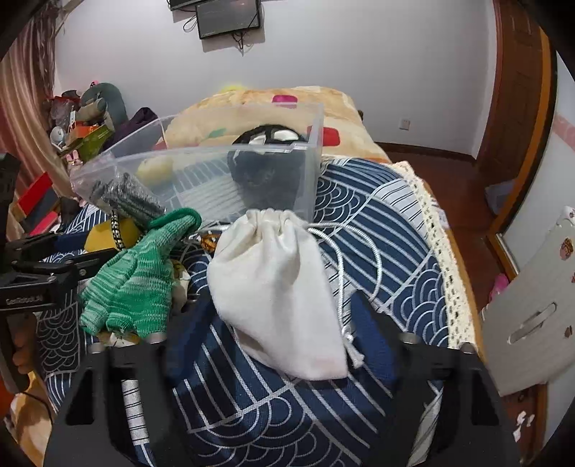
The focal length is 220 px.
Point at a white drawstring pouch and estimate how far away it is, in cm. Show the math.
Pixel: (277, 298)
Edges: (220, 318), (330, 283)
Size in pixels = √((330 − 220)² + (318 − 283)²) = 115 px
Actual size ≈ 5.6 cm
Distance from the camera = focal length × actual size / size in pixels = 220 × 5.6 / 115 = 10.7 cm
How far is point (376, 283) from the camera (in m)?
0.139
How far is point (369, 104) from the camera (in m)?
1.302
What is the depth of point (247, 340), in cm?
10.5
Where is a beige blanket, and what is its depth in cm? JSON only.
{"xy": [323, 97], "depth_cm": 66.6}
